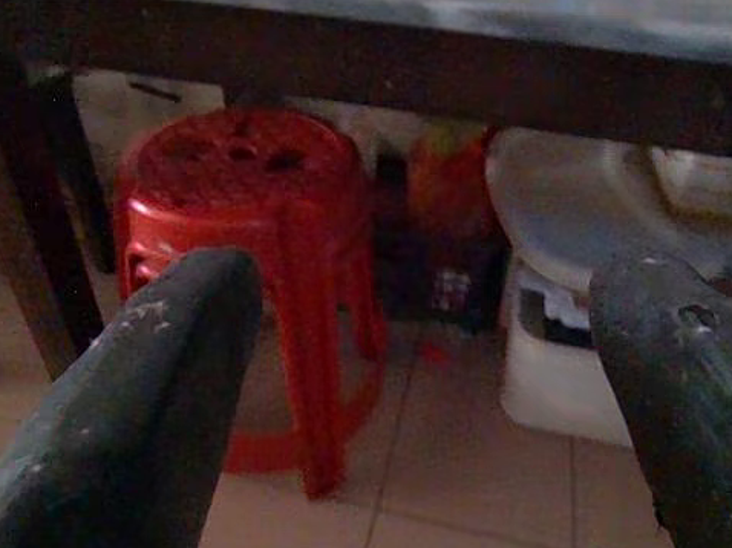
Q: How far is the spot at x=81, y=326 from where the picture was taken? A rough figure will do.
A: Its depth is about 31 in.
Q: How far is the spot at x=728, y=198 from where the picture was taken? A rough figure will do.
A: Its depth is about 35 in.
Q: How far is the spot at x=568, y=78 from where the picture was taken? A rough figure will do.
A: Its depth is about 16 in.
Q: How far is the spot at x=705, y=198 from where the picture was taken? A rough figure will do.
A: Its depth is about 36 in.
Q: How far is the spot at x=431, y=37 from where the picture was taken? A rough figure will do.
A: Its depth is about 16 in.
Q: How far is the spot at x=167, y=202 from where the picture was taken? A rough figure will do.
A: Its depth is about 26 in.
